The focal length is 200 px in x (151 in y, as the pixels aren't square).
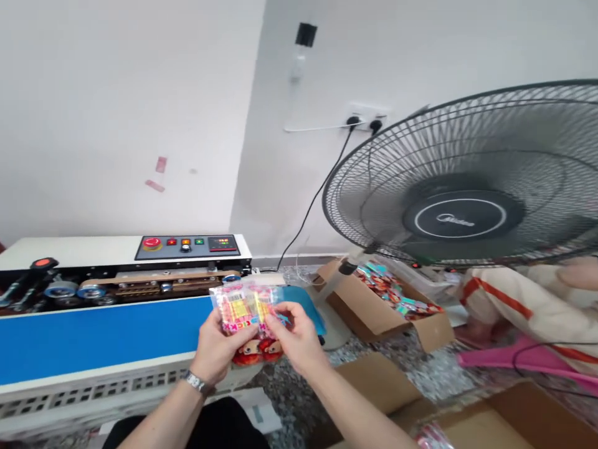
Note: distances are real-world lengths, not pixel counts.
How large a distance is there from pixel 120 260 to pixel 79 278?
0.092 metres

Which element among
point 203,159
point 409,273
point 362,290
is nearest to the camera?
point 203,159

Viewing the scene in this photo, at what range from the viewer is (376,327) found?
804 millimetres

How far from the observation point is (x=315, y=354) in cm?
30.3

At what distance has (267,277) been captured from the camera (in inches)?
21.09

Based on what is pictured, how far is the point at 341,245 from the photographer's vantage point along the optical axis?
117.4cm

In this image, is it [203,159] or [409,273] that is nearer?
[203,159]

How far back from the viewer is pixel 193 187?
0.459 metres

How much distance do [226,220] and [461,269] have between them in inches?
46.18

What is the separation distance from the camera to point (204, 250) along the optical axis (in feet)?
1.524

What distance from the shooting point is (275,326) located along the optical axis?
0.320 m

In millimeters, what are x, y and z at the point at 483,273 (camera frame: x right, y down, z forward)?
(716, 264, 1039)

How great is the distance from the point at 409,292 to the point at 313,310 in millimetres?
715

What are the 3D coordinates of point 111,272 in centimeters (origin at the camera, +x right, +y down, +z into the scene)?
(-41.7, 14.6, 35.0)

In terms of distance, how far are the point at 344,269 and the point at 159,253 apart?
2.047ft

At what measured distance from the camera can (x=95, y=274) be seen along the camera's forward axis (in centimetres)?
33.4

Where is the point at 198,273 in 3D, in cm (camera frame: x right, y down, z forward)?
(-23.8, 15.6, 42.7)

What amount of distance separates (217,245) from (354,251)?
44.4cm

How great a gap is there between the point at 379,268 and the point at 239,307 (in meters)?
0.905

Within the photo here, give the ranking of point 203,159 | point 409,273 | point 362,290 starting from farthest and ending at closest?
point 409,273, point 362,290, point 203,159

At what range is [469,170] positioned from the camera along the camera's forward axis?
0.420 metres
